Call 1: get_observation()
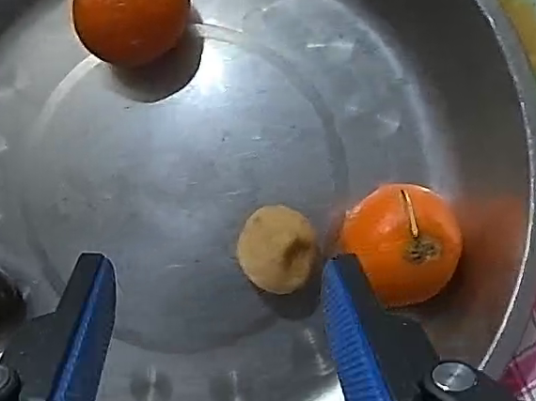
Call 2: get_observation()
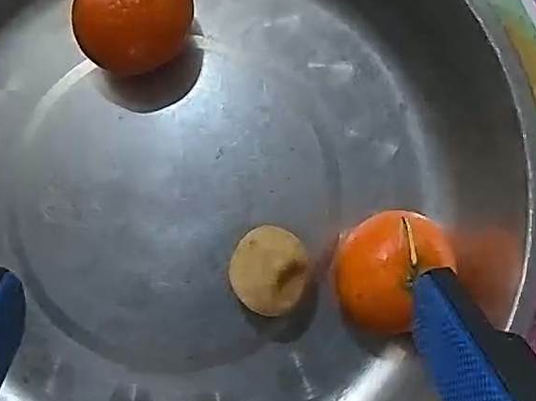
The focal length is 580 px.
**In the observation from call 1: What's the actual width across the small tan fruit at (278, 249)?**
0.028 meters

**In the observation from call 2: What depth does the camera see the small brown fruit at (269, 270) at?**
0.162 meters

